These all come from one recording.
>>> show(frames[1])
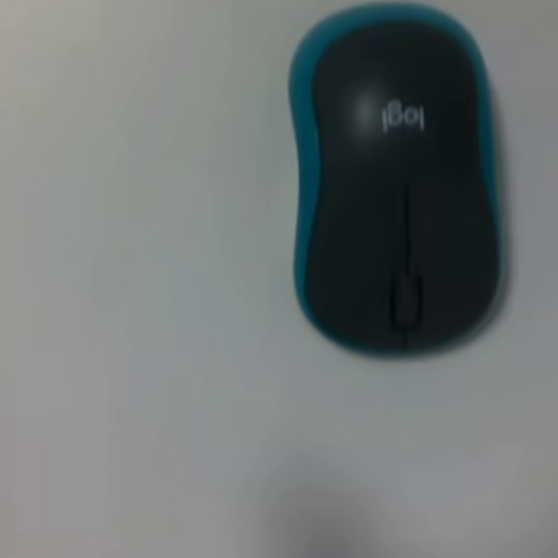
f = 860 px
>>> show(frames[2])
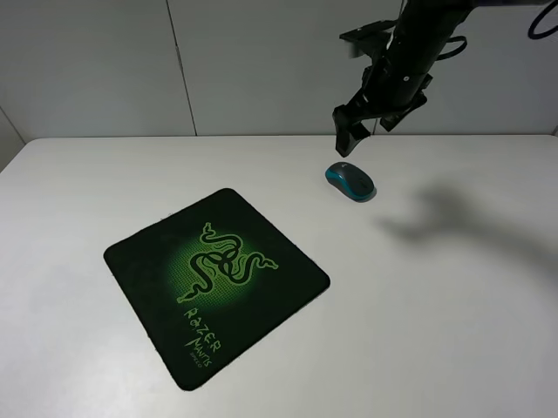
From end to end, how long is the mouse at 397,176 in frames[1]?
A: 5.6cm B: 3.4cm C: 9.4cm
C: 9.4cm
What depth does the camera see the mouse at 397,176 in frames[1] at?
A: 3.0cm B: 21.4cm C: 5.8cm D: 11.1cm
B: 21.4cm
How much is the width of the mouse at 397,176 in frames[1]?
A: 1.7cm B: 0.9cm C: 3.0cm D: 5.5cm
D: 5.5cm
